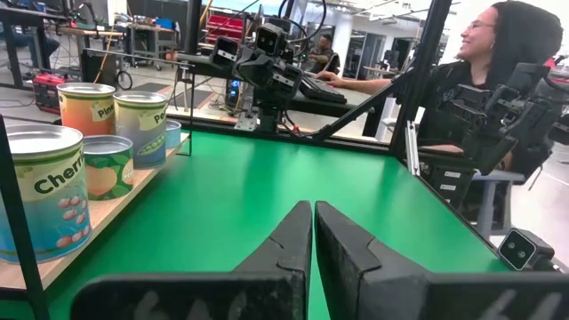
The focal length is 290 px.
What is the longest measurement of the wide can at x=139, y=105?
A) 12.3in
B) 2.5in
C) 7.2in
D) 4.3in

D)

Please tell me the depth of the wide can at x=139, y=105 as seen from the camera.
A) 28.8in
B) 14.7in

B)

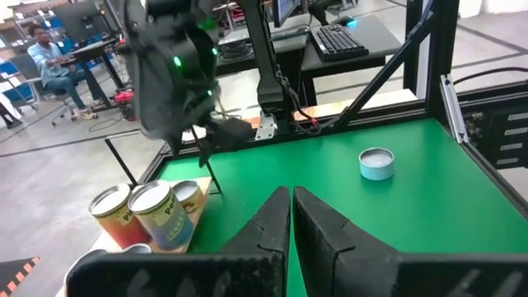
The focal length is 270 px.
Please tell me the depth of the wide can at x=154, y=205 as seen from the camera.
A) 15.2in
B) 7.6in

A)

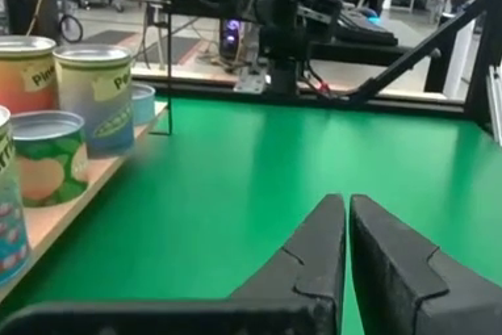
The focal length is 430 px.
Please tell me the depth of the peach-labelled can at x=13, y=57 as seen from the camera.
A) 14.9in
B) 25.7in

A)

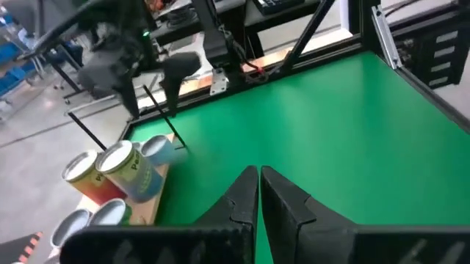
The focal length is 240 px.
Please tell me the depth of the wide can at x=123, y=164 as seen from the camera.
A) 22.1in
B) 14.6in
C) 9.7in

B)

